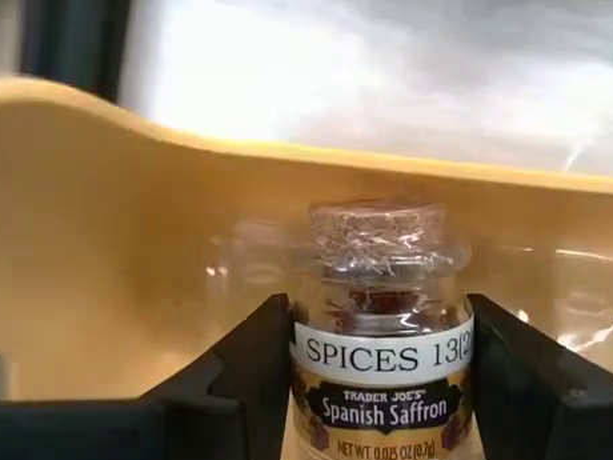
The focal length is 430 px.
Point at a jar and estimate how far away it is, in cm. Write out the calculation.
Location: (383, 322)
Edges: (292, 345), (472, 336)
Size in the image = √((472 − 292)² + (345 − 336)²) = 180 px
Actual size ≈ 3.6 cm
Depth = focal length × actual size / size in the image = 430 × 3.6 / 180 = 8.6 cm
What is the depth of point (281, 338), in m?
0.086
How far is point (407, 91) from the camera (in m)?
0.127
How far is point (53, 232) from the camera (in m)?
0.092
